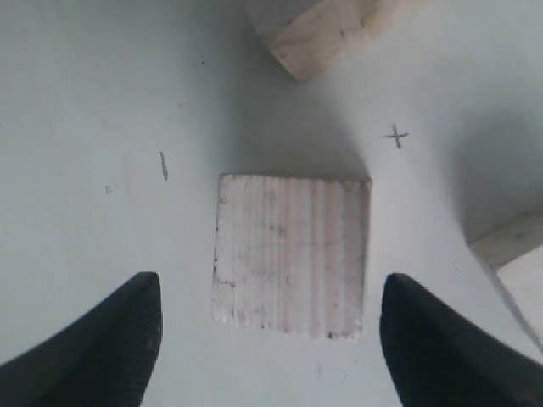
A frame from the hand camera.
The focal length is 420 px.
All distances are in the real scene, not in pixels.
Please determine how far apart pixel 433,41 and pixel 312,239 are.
9.9 cm
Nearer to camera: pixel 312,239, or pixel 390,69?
Pixel 312,239
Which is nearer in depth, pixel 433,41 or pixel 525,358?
Pixel 525,358
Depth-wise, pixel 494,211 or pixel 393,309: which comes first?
Pixel 393,309
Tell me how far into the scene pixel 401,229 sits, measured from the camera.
17.2 cm
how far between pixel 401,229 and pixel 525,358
9.6 cm
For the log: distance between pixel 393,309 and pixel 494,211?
8.0 cm
